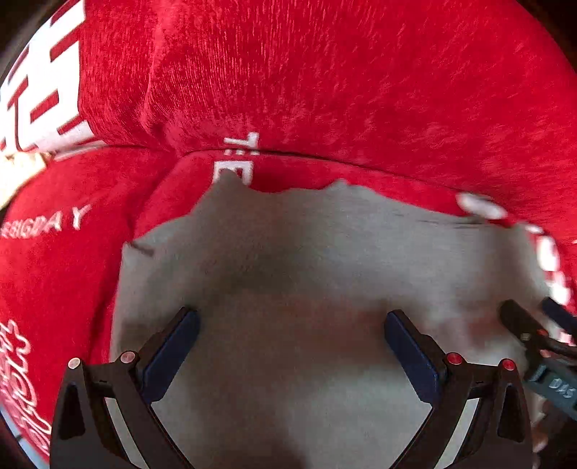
camera range to point [372, 201]: 170 mm
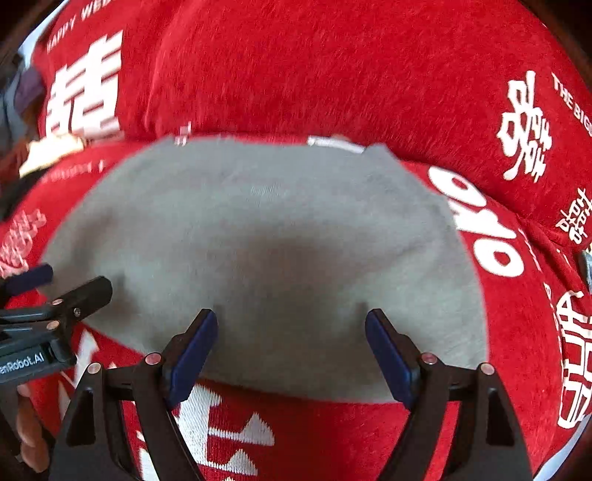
camera range to point [385, 323]: 97 mm
